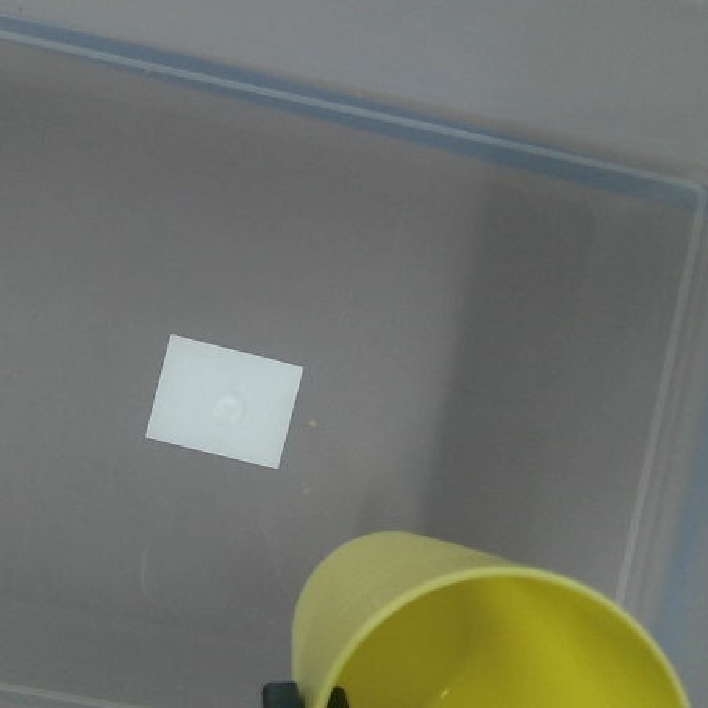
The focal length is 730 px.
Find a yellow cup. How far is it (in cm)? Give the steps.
Location: (486, 638)
Edges: (293, 619), (633, 619)
Size in the image = 633 - 293 = 340 px
True size ≈ 9.7 cm
Distance = focal length * true size / size in the image = 730 * 9.7 / 340 = 20.8 cm
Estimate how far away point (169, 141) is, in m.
0.238
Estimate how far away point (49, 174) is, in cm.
23.6
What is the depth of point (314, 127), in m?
0.240
